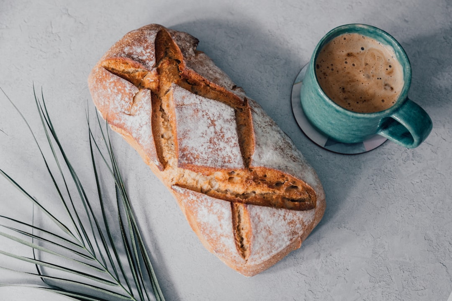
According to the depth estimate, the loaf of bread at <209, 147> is 46 cm from the camera.
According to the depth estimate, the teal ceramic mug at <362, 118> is 43 cm from the camera.
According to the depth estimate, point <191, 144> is 46 cm from the camera.
